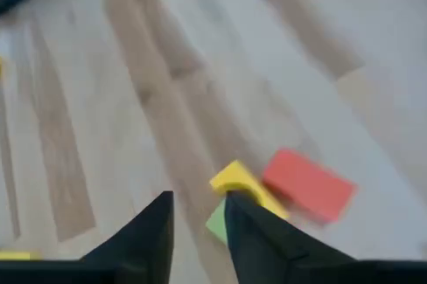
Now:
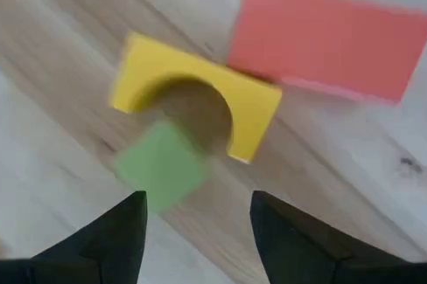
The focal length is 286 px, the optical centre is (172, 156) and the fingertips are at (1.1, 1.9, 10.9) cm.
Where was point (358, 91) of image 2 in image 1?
[318, 208]
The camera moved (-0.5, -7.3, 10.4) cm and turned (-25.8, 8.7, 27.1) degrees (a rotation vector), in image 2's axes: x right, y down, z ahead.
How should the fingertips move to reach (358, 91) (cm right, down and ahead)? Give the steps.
Same point in image 1: (318, 208)
Lens distortion: small
Corrected for the turn = (318, 208) rotated by (25.8, -8.7, -27.1) degrees = (253, 18)
Shift in x = 253 - 358 = -105 px
Pixels from centre = 253 - 172 = 81 px
Depth = (focal length · move right - pixels from centre · move ahead) / shift = (286 · (-0.5) - 81 · 10.4) / (-105) = (-143 - 842.4) / (-105) = -985.4 / (-105) = 9.4 cm
Right of the camera = (x - centre x) · depth / focal length = (358 - 172) · 9.4 / 286 = 6.1 cm
Down from the camera = (y - centre y) · depth / focal length = (91 - 156) · 9.4 / 286 = -2.1 cm
Offset = (right, down, depth) - fingertips = (6.1, -2.1, 9.4) - (1.1, 1.9, 10.9) = (5.0, -4.0, -1.5) cm
Would the fingertips close on that exact spot? no
